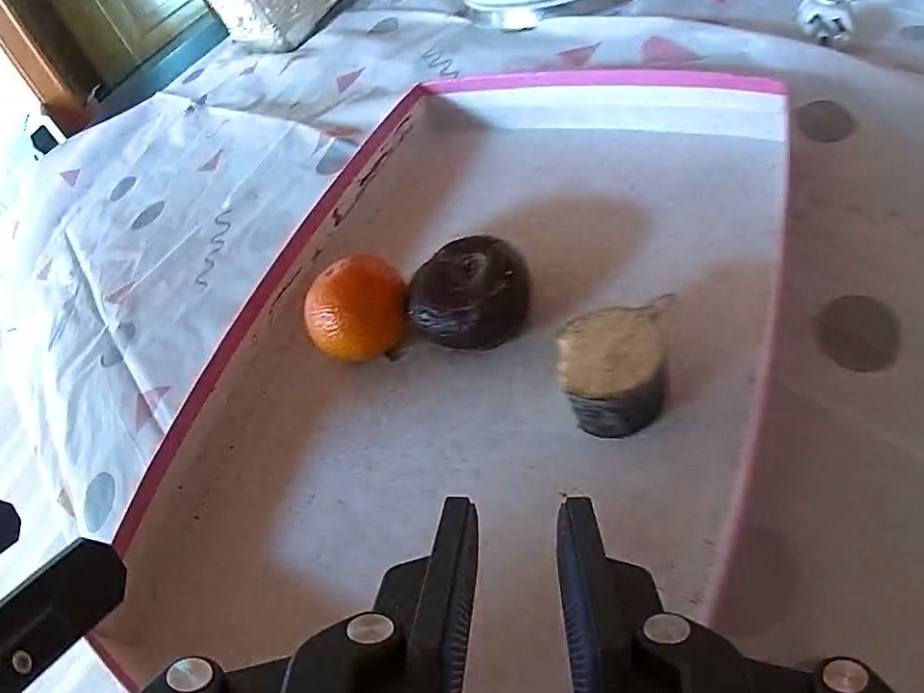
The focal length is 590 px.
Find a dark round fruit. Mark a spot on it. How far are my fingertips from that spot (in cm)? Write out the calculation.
Where the fingertips would meet: pixel (520, 519), depth ≈ 12.9 cm
Dark round fruit: pixel (467, 299), depth ≈ 19.2 cm
Forward = object depth - fingertip depth = 19.2 - 12.9 = 6.3 cm
Right of the fingertips ≈ -1.7 cm
Down from the fingertips ≈ -5.5 cm
Straight-line distance = √(forward² + right² + down²) = √(6.3² + (-1.7)² + (-5.5)²) = 8.5 cm
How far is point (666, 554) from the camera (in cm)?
15.1
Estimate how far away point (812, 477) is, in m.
0.153
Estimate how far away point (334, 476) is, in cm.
19.4
